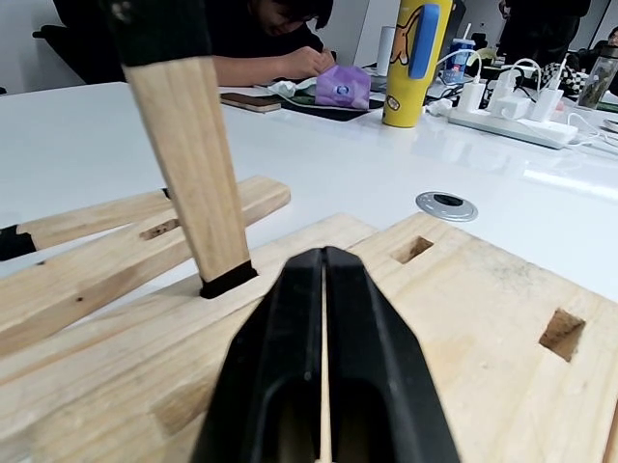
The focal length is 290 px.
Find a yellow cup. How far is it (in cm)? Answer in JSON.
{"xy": [423, 19], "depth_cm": 42.9}
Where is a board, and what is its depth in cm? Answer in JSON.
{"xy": [519, 342], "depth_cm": 13.3}
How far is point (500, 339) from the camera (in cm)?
13.3
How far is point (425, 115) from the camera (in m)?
0.670
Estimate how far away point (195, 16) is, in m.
0.087
